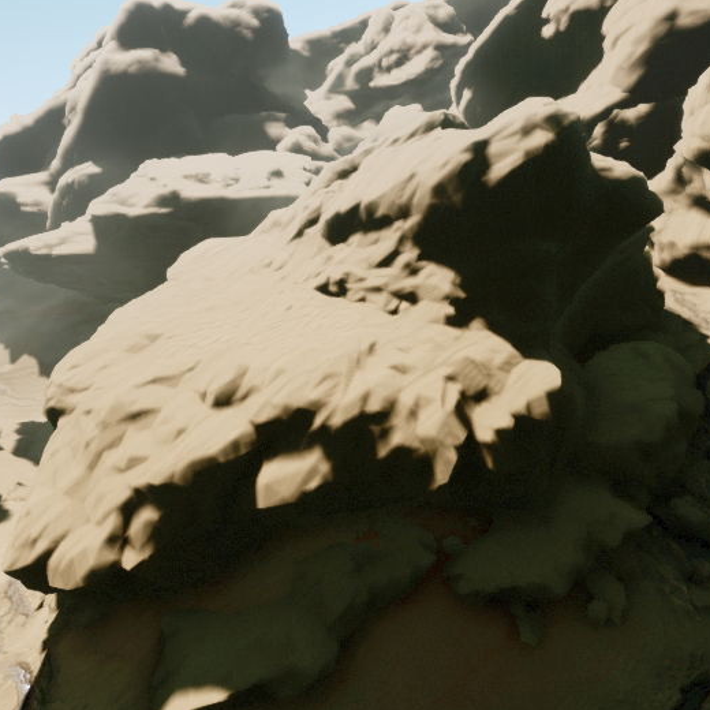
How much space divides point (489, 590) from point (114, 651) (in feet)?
33.3

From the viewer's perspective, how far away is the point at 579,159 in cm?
1183

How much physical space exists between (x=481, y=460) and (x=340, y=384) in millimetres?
3804

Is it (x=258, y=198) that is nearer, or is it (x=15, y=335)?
(x=258, y=198)

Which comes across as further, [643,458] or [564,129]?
[643,458]

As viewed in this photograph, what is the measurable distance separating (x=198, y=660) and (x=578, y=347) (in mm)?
17446

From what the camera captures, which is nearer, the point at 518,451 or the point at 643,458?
the point at 518,451

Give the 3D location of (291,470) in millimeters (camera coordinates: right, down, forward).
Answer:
(-1578, 2785, 10809)

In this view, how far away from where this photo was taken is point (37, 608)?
16.5 meters

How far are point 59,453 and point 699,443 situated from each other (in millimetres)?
20555

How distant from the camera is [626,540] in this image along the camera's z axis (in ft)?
39.6

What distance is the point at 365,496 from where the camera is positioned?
34.9 feet

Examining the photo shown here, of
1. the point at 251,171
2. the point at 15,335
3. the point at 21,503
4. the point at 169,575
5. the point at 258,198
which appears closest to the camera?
the point at 169,575

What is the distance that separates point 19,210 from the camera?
63.3 metres

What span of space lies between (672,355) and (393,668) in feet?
47.1

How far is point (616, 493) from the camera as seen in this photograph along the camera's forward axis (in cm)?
1296

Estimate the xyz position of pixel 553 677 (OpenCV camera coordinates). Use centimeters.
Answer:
(429, 697, 1012)

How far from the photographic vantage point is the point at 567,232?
12.8 meters

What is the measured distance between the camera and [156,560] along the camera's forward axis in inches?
446

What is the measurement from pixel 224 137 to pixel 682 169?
66717 mm

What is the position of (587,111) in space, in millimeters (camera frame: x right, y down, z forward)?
(16518, -17454, 30961)

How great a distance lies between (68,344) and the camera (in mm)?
55385

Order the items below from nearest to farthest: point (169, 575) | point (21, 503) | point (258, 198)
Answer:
point (169, 575) → point (21, 503) → point (258, 198)
